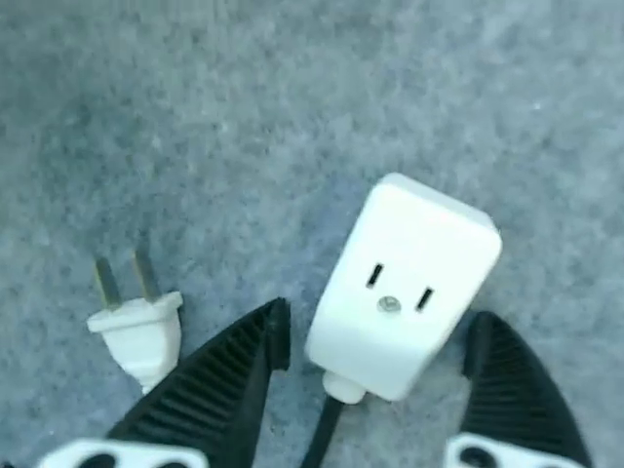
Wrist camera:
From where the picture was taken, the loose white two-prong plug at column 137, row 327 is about 122 millimetres away.
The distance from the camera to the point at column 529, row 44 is 98 millimetres.
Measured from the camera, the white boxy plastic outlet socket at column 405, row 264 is 92 millimetres away.
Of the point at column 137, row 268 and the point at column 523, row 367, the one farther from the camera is the point at column 137, row 268.
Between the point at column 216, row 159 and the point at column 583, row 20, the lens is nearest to the point at column 583, row 20.
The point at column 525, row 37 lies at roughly 97 millimetres from the camera.
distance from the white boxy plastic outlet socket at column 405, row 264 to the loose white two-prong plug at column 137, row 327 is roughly 77 millimetres
